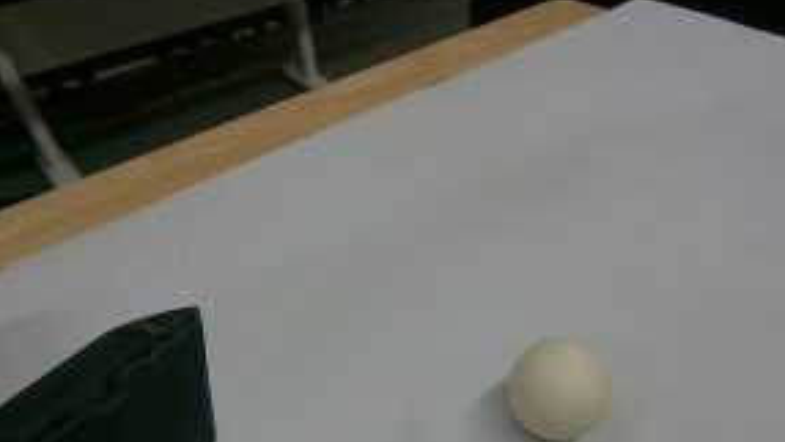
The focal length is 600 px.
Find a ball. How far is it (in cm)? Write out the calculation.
Location: (561, 388)
Opposite edges: (506, 391), (610, 391)
Size in the image = 610 - 506 = 104 px
True size ~ 4.0 cm
Distance from the camera = focal length * true size / size in the image = 600 * 4.0 / 104 = 23.1 cm
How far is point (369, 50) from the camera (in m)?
2.21
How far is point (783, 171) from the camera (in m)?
0.38
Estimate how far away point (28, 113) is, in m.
1.45
